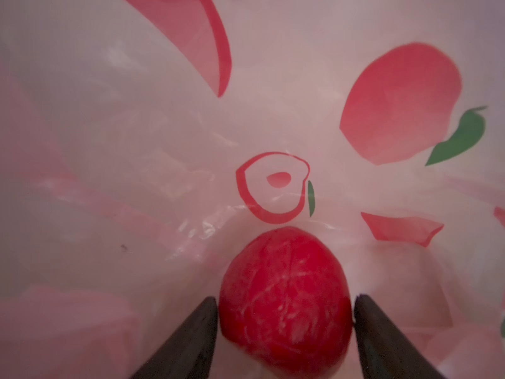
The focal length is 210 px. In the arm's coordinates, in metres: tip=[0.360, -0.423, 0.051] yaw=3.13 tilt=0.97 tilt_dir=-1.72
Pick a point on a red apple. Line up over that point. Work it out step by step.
Red apple: at (284, 288)
Spot straight below the gripper: (284, 307)
Error right in the picture ≈ -0.004 m
Error up in the picture ≈ 0.006 m
Picture right, in the arm's axes = (cos(yaw), sin(yaw)) = (cos(3.13), sin(3.13)) = (-1.000, 0.012)
Picture up, in the arm's axes = (-sin(yaw), cos(yaw)) = (-0.012, -1.000)
Move = error right × picture right + error up × picture up = -0.004 × (-1.000, 0.012) + 0.006 × (-0.012, -1.000) = (0.004, -0.006) m
New position = tip + move = (0.360, -0.423) + (0.004, -0.006) = (0.364, -0.429) m
Distance to move = √(0.004² + (-0.006)²) = 0.007 m
Lined up before the move (within 0.02 m)? 0.007 < 0.02, so yes
